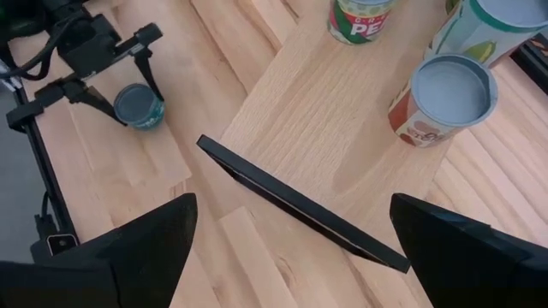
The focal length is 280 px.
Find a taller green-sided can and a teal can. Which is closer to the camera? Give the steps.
Taller green-sided can: at (490, 25), depth ~ 20.3 cm
Teal can: at (139, 108), depth ~ 42.3 cm
Depths: 20.3 < 42.3
Closer to the camera: taller green-sided can
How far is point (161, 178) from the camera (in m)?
0.428
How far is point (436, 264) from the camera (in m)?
0.084
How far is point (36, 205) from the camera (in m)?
0.423
